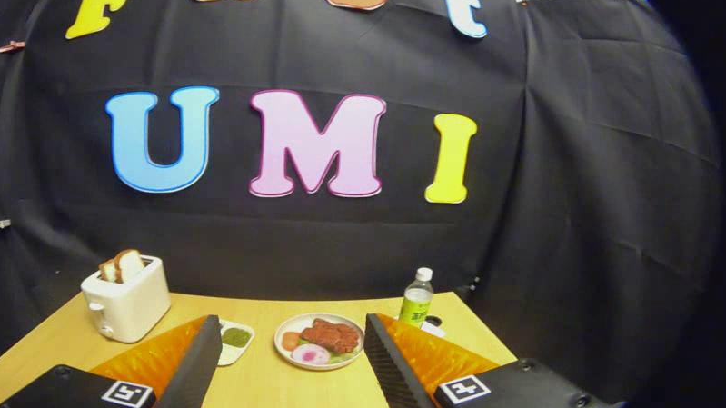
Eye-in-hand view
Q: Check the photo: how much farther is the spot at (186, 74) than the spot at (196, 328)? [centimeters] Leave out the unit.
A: 52.1
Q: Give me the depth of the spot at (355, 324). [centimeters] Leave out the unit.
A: 65.1
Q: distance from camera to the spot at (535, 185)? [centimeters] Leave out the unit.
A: 96.4
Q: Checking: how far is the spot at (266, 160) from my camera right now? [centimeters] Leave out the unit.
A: 75.0
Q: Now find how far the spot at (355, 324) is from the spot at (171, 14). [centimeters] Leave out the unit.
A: 110.4
